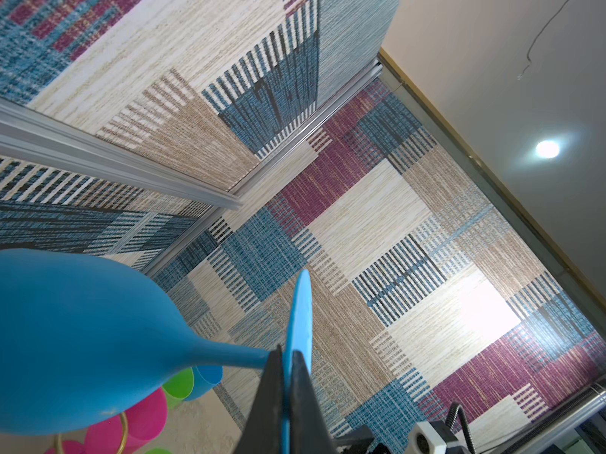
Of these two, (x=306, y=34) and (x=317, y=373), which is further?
(x=317, y=373)

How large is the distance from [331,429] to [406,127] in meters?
0.866

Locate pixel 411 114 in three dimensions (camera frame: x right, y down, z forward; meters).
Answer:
(0.312, -0.307, 0.755)

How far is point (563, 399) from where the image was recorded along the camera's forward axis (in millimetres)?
753

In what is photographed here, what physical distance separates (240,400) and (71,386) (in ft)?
2.772

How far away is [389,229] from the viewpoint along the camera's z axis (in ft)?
2.495

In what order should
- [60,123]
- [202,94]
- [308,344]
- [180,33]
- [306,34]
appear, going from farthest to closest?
[306,34] > [202,94] > [180,33] > [60,123] > [308,344]

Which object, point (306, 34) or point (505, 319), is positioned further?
point (505, 319)

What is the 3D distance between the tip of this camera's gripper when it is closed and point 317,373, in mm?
781

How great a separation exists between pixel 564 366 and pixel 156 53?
1123mm

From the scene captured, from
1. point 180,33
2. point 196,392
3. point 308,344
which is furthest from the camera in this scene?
point 196,392

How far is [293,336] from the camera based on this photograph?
89mm

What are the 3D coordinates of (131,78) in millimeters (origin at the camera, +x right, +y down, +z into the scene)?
(-190, -154, 265)

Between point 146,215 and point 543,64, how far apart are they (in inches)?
80.92

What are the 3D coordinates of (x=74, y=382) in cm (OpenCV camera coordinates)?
(-9.2, 5.9, 9.8)

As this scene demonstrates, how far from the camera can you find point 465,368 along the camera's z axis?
75.8 cm

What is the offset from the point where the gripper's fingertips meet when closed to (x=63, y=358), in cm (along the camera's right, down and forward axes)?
(-8.6, 0.0, -0.1)

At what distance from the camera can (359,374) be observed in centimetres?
77.5

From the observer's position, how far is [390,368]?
2.524ft

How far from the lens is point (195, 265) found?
80.9 centimetres

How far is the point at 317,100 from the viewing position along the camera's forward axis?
2.210ft

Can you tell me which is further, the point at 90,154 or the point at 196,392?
the point at 196,392

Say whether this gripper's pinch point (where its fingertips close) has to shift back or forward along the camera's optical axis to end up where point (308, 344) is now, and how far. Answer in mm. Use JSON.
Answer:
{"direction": "forward", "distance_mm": 28}

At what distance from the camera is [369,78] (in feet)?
2.453

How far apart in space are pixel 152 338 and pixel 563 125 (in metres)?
2.252

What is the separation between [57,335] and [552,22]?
204.0 cm

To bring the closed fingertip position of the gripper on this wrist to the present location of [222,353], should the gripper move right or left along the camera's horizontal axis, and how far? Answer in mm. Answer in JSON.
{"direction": "left", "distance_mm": 28}
